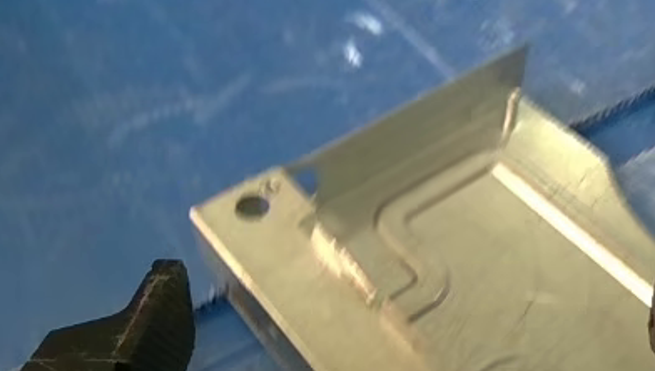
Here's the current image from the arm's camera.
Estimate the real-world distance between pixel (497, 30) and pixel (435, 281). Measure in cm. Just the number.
11.2
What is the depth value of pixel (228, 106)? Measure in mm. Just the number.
228
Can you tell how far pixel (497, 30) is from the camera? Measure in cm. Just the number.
25.3
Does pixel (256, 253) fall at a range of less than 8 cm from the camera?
No.
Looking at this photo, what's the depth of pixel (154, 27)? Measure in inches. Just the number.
10.1
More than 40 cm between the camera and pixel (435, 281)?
No.
